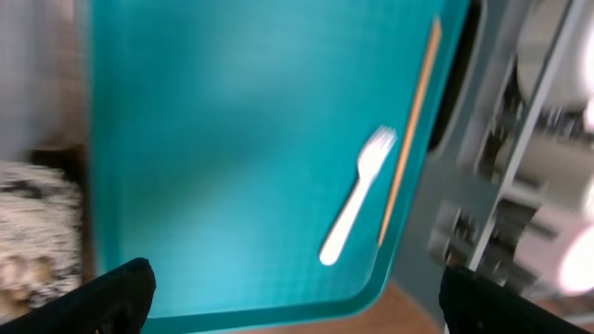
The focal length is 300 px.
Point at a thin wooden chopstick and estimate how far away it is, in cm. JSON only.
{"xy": [436, 31], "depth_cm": 28.6}
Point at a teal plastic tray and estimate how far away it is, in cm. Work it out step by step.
Position in the image: (248, 87)
Endpoints: (92, 166), (420, 166)
Apparent size = 420 - 92 = 328 px
True size ~ 30.6 cm
Distance = focal length * true size / apparent size = 300 * 30.6 / 328 = 28.0 cm
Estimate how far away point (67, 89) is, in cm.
21.8
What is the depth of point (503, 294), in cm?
7.1
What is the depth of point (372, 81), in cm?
28.8
